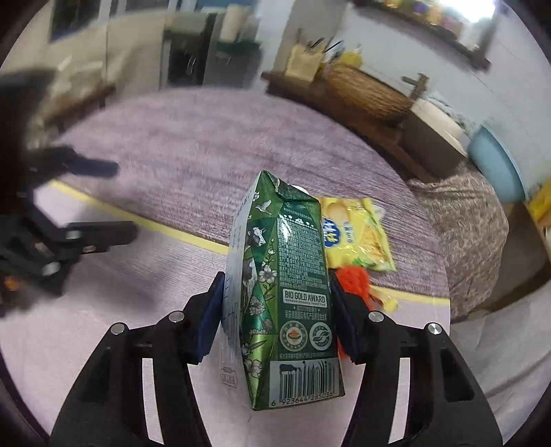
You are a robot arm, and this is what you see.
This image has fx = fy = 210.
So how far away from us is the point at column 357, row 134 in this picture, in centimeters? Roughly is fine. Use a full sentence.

The distance from the camera to the point at column 357, row 134 is 62 centimeters.

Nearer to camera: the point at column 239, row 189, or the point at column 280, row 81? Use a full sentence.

Of the point at column 239, row 189 and the point at column 280, row 81, the one in front from the camera's view is the point at column 239, row 189.

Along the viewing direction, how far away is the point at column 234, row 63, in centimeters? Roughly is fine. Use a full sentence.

The photo places the point at column 234, row 63 at a depth of 73 centimeters.

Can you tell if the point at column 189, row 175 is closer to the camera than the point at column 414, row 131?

Yes.

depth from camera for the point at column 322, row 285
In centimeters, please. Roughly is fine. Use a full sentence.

In camera coordinates, the point at column 322, row 285 has a depth of 9 centimeters.

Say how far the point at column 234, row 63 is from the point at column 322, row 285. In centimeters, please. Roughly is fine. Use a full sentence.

The distance separating the point at column 234, row 63 and the point at column 322, row 285 is roughly 99 centimeters.

